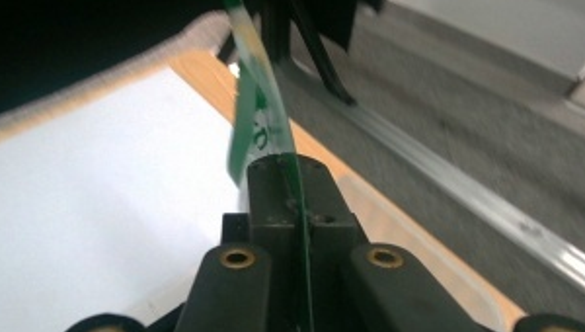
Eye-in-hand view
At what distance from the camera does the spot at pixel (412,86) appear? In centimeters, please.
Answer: 149.2 cm.
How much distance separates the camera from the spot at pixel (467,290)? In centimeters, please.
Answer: 22.6 cm.
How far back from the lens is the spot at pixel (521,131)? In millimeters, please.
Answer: 1362 mm.
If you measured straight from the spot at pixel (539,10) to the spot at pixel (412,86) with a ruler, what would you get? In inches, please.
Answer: 16.7 in.
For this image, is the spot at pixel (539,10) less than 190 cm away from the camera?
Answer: Yep.
